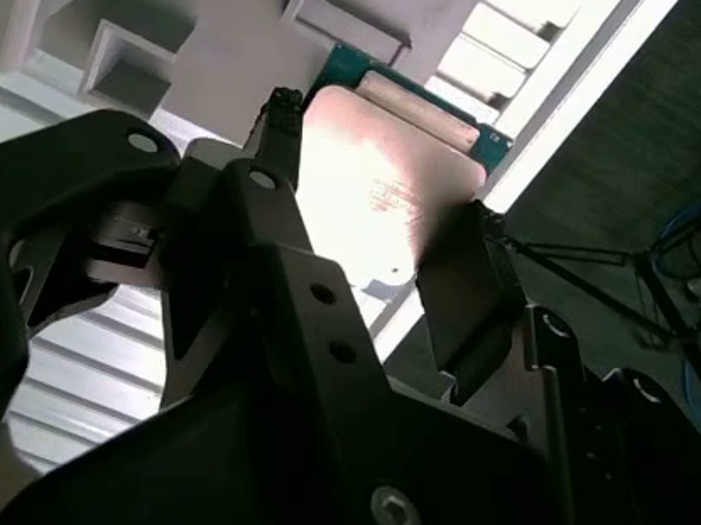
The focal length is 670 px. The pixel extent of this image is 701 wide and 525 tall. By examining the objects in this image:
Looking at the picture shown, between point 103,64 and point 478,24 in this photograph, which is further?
point 478,24

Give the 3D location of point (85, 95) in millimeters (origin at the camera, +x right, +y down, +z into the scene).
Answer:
(-115, -73, 283)

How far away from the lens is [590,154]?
1.255m

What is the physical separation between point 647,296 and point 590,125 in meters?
0.364

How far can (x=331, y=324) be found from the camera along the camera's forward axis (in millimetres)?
81

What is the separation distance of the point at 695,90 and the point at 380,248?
1.221 m

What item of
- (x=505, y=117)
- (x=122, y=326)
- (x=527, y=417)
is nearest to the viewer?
(x=527, y=417)

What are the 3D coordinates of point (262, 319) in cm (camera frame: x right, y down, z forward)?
(-1.1, 0.7, 8.4)

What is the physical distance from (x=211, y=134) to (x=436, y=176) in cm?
22.1

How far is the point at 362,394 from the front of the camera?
74 millimetres

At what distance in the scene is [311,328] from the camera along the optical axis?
0.258ft

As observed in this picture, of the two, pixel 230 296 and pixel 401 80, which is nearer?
pixel 230 296

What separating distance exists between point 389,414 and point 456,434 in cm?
1.5

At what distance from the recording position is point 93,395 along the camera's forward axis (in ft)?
1.506

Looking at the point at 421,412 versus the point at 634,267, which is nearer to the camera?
the point at 421,412

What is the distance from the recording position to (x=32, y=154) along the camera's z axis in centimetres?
8.9

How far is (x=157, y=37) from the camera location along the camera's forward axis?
276mm

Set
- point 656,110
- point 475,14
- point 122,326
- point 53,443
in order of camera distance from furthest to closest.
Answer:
point 656,110
point 53,443
point 122,326
point 475,14

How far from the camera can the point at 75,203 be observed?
88 mm

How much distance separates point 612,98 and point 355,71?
1.176 meters

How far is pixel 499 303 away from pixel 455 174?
1.29 inches

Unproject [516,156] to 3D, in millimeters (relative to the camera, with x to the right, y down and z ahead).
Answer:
(85, -55, 347)

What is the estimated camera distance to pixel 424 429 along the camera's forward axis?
83mm
